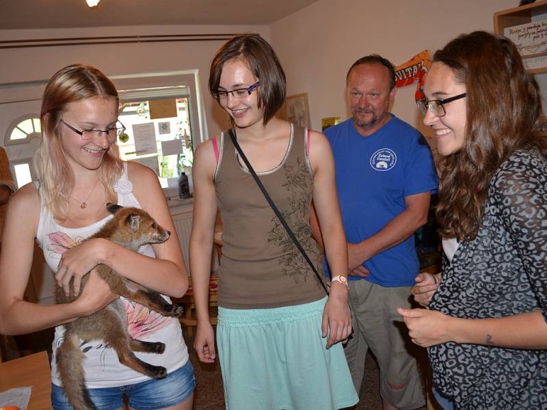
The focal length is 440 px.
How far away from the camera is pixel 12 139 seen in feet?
16.5

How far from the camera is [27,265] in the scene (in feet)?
4.29

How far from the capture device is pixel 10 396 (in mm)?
1525

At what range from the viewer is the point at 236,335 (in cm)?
161

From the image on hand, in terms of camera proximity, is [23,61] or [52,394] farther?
[23,61]

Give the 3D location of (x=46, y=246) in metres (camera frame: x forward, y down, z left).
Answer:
(1.31, 0.12, 0.67)

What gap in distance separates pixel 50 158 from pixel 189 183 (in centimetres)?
475

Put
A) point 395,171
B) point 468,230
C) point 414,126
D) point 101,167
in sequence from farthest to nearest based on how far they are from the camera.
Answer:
point 414,126 → point 395,171 → point 101,167 → point 468,230

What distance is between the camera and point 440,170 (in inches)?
56.9

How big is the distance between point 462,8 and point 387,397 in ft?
9.99

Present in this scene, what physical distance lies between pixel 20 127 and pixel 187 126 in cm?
202

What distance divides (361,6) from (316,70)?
1.01 meters

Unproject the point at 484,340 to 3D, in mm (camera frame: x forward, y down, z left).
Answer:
(1122, 346, -537)

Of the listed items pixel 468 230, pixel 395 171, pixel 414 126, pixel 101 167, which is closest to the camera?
pixel 468 230

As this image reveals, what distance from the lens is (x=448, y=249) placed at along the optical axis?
50.8 inches

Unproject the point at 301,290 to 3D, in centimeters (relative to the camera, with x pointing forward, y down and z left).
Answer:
(158, 31, -10)

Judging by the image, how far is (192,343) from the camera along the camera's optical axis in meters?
4.29

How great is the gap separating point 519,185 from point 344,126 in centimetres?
164

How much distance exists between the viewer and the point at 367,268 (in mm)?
2371

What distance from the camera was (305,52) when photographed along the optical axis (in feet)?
18.1

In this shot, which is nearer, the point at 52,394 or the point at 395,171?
the point at 52,394

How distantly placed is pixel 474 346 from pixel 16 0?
4.28m

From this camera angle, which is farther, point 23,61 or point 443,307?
point 23,61
